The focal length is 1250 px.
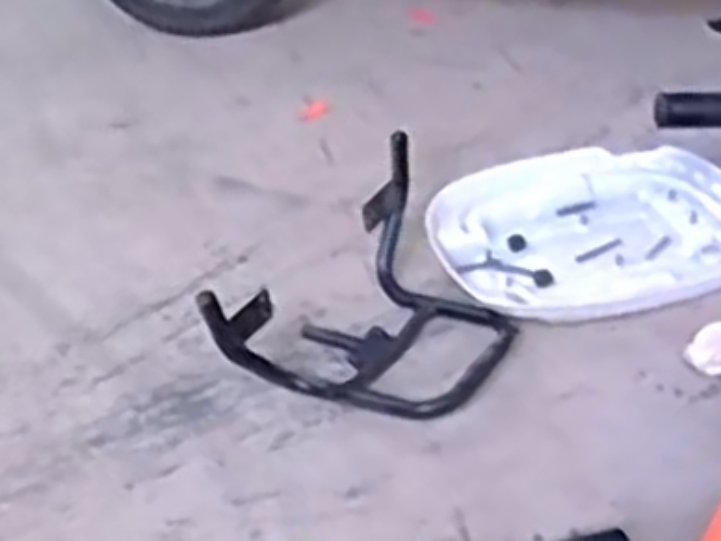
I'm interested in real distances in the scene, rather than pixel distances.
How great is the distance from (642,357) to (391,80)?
0.586m

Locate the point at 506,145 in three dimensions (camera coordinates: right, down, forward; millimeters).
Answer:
(182, -155, 1561)

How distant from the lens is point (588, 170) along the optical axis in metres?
1.437

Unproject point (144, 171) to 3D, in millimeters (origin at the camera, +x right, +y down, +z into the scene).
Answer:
(-269, -123, 1553)

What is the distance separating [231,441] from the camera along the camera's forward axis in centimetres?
117.1

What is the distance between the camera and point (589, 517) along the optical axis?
3.545 ft

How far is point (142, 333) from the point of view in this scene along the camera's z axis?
51.44 inches

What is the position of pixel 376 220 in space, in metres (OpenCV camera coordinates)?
(0.016, -0.052, 1.303)

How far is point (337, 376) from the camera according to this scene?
48.20 inches

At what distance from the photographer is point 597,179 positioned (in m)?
1.436

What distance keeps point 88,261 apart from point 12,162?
261mm

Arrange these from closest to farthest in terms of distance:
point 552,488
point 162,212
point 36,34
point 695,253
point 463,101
point 552,488 < point 695,253 < point 162,212 < point 463,101 < point 36,34

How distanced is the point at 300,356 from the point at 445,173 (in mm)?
370

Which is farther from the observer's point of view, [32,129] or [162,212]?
[32,129]

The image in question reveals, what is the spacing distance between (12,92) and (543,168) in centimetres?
75.6

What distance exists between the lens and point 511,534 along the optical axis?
1057 millimetres

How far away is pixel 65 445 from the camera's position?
117.8 centimetres

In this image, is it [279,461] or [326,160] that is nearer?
[279,461]

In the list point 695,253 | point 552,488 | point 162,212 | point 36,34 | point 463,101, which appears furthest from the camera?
point 36,34

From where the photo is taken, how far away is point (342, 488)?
1.125 meters

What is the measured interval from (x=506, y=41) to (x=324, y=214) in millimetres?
489

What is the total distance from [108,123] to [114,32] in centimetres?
22.4

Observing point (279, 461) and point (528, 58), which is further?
point (528, 58)
